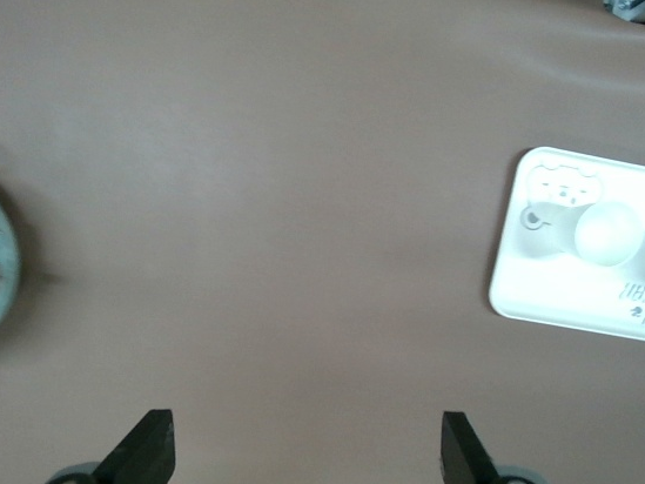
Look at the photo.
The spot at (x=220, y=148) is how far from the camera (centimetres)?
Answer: 57.2
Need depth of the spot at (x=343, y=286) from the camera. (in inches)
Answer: 23.1
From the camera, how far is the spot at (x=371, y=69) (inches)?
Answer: 22.2
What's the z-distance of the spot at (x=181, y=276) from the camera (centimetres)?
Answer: 58.6
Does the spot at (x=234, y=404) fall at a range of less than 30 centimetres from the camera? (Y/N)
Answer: N
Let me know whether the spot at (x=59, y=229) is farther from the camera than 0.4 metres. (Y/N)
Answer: Y
